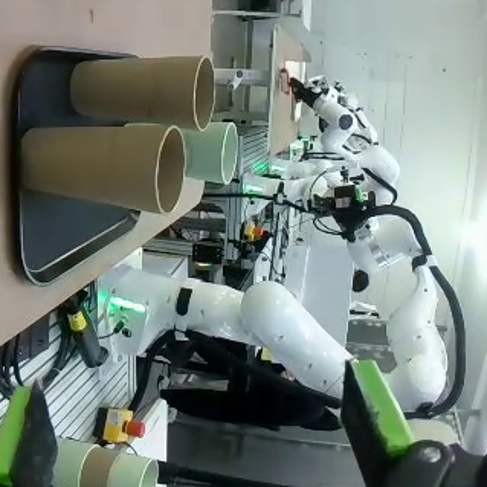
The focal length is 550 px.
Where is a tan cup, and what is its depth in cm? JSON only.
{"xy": [168, 90], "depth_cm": 58.5}
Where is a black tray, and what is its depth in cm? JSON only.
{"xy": [60, 229], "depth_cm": 64.2}
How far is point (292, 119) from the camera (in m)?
2.904
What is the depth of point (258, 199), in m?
2.696
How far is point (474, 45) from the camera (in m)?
5.126
